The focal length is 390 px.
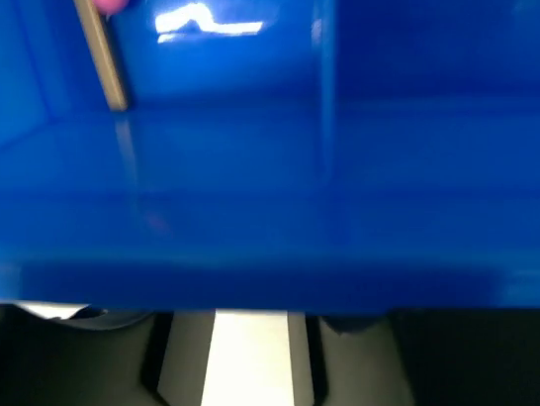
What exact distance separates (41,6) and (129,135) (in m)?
0.048

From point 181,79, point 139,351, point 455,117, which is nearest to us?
point 139,351

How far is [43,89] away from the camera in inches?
4.38

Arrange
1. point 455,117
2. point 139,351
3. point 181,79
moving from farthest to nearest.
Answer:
1. point 181,79
2. point 455,117
3. point 139,351

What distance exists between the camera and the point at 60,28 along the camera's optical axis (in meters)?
0.113

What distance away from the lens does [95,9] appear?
110mm

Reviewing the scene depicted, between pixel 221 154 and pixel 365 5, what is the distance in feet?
0.203

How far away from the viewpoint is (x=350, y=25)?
111 mm

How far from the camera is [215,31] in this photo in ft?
0.376

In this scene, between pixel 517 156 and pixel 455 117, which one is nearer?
pixel 517 156

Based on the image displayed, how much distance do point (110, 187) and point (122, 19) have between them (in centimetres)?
6.6

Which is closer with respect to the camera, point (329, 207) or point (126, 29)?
point (329, 207)

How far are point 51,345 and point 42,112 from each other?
0.091 metres

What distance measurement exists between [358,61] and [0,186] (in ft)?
0.320

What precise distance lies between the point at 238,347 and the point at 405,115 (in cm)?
12.8

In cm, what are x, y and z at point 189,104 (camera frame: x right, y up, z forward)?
(-2.6, 3.2, 12.4)

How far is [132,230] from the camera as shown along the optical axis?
2.47 inches

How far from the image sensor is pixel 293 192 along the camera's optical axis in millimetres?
72

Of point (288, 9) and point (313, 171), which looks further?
point (288, 9)

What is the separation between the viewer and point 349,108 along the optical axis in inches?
4.41

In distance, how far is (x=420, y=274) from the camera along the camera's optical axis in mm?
55

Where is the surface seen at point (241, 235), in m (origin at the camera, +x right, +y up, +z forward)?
(-0.004, -0.005, 0.060)

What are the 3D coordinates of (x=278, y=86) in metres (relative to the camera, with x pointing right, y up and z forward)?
(0.003, 0.036, 0.120)
